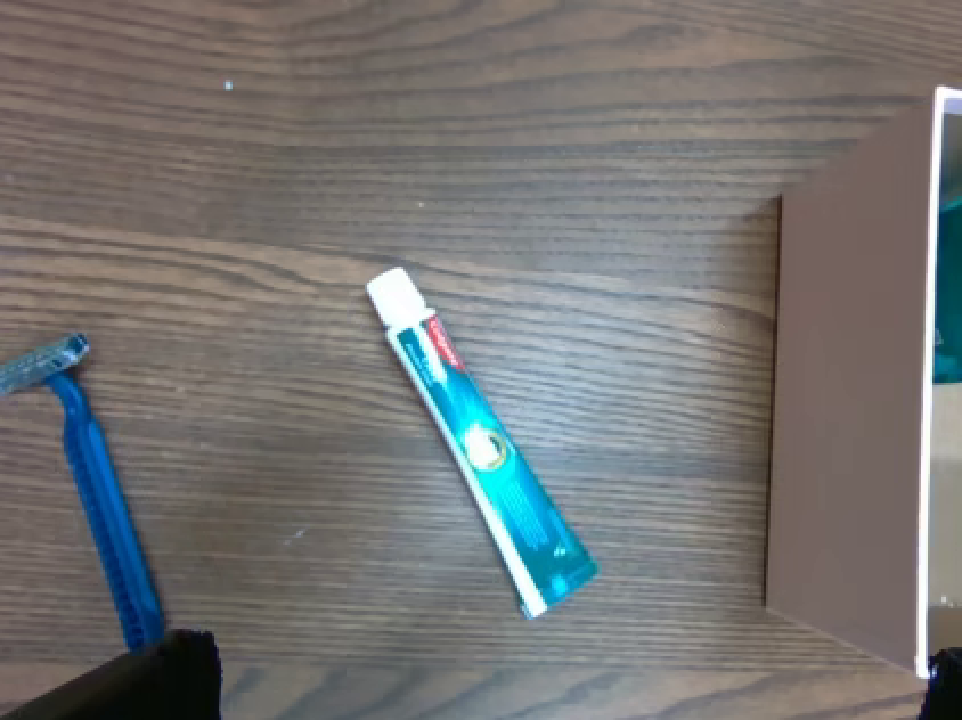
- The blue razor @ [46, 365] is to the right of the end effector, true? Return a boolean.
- False
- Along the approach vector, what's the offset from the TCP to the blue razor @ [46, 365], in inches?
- 6.3in
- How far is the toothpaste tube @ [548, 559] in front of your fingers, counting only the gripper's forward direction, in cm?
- 16.6cm
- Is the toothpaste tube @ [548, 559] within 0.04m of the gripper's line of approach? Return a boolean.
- False
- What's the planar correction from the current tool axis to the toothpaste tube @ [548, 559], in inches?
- Left: 0.3in / down: 4.3in
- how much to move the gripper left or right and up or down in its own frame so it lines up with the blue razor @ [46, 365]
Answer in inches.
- Left: 7.0in / down: 0.9in
